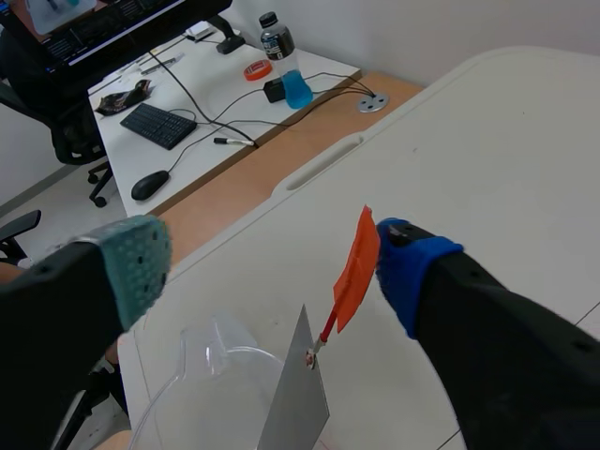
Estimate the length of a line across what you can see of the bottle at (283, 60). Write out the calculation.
Physical size ≈ 5.7 cm
Endpoints: (274, 64), (296, 55)
Apparent size = √((296 − 274)² + (64 − 55)²) = 24 px
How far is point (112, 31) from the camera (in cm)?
106.3
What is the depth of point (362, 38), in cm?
89.0
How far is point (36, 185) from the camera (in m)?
2.756
